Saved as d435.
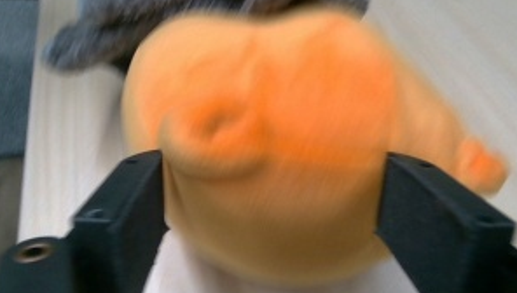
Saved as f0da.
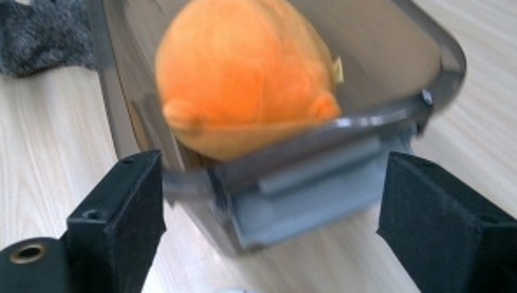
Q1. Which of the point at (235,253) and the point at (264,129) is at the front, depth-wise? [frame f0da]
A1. Should be the point at (264,129).

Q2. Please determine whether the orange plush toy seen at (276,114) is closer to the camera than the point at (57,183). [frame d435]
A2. Yes

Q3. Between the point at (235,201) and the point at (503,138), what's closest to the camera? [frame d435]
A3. That would be the point at (235,201).

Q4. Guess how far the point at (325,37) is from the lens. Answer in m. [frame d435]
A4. The depth is 0.097 meters.

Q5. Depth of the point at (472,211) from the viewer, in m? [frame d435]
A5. Looks like 0.068 meters.

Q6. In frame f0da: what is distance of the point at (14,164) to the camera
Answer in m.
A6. It's roughly 0.326 meters from the lens.

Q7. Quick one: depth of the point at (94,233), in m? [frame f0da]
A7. It's roughly 0.065 meters from the lens.

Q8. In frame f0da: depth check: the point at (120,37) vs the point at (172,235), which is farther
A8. The point at (172,235) is the more distant one.

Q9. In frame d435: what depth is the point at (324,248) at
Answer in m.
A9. It's roughly 0.097 meters from the lens.

